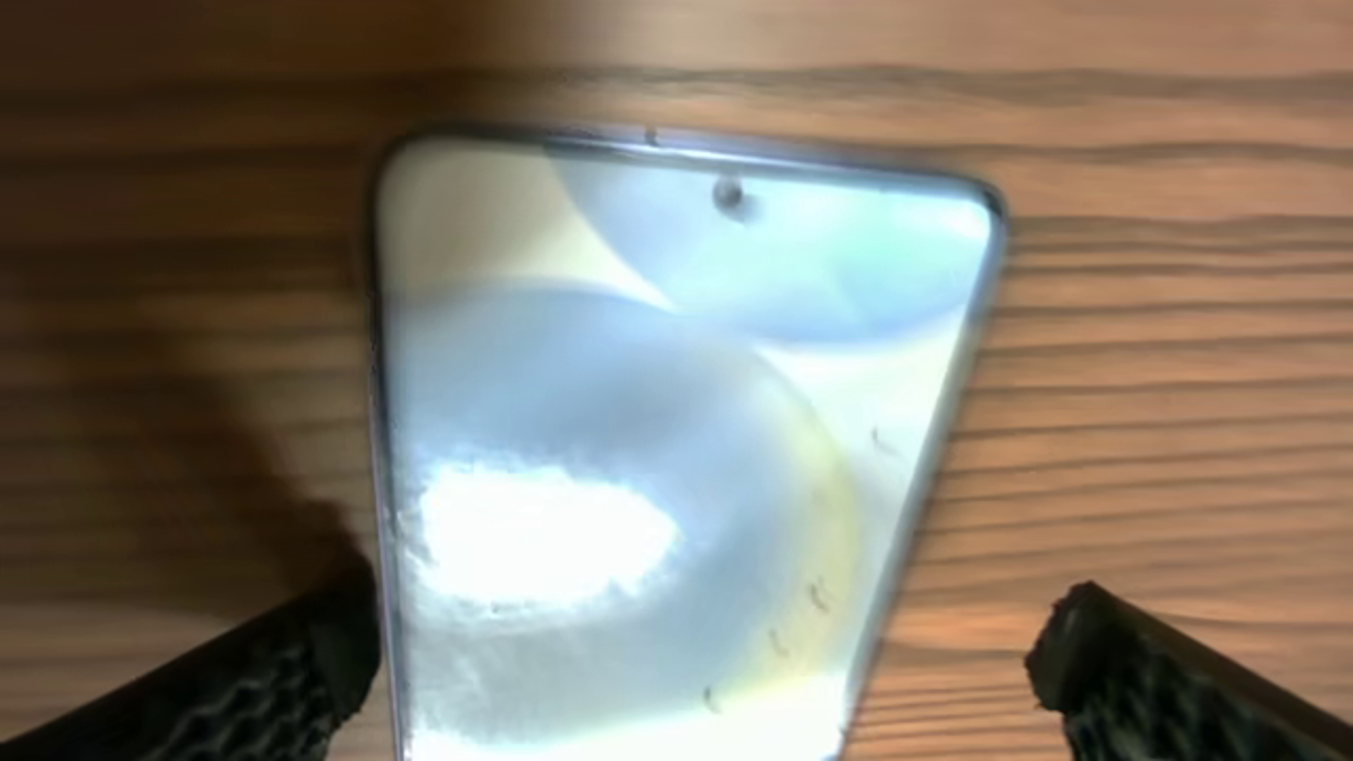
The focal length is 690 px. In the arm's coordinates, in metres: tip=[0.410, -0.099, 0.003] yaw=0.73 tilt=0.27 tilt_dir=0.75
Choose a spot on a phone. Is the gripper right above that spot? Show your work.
Phone: at (679, 305)
Where the gripper would land: (651, 568)
Error right in the image ≈ 0.004 m
Error up in the image ≈ 0.042 m
Image right, in the arm's axes = (cos(yaw), sin(yaw)) = (cos(0.73), sin(0.73)) = (0.745, 0.667)
Image up, in the arm's axes = (-sin(yaw), cos(yaw)) = (-0.667, 0.745)
Move = error right × image right + error up × image up = 0.004 × (0.745, 0.667) + 0.042 × (-0.667, 0.745) = (-0.025, 0.034) m
New position = tip + move = (0.410, -0.099) + (-0.025, 0.034) = (0.385, -0.065) m
Distance to move = √((-0.025)² + 0.034²) = 0.042 m
Lined up (within 0.02 m)? 0.042 ≥ 0.02, so no
